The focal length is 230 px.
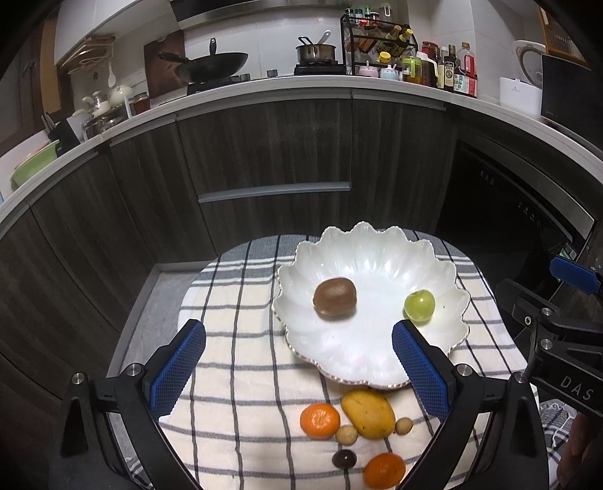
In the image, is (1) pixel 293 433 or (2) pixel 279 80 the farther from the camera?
(2) pixel 279 80

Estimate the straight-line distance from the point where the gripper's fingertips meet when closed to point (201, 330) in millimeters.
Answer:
56

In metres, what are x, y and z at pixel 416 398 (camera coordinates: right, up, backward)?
(0.154, -0.187, -0.234)

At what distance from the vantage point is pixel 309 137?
27.03 inches

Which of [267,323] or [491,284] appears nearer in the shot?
[267,323]

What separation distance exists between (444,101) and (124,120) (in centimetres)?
150.8

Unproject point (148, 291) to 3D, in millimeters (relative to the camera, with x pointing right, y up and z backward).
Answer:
(-764, -176, -992)

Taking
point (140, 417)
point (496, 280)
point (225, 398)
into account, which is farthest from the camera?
point (496, 280)

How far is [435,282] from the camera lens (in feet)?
1.079

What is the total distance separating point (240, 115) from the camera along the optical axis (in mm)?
626

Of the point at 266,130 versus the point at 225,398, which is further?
the point at 266,130

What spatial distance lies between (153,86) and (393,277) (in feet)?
4.893

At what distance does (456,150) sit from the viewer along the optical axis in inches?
24.68

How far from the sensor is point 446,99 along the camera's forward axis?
53.1cm

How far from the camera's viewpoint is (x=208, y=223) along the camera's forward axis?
90.4cm

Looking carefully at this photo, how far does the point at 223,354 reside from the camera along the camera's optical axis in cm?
30.5

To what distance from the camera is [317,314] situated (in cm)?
34.1

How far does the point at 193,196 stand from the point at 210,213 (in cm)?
10.1

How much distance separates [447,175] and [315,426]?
2.973 feet

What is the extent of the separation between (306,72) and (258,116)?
0.984ft

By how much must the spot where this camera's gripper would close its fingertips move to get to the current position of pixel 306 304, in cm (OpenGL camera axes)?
(1.2, -3.8, -21.6)

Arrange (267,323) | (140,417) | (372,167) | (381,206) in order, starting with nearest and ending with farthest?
(140,417) < (267,323) < (372,167) < (381,206)

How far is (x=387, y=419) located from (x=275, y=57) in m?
1.395

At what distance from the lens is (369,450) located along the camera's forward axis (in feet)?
0.629

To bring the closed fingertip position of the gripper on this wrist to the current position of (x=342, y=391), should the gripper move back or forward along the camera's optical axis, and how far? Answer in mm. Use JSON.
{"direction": "forward", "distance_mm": 128}

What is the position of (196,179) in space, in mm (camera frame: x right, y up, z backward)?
(-382, 289, -773)

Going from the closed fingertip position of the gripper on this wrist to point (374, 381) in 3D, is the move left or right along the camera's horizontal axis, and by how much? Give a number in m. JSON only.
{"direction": "right", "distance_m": 0.088}
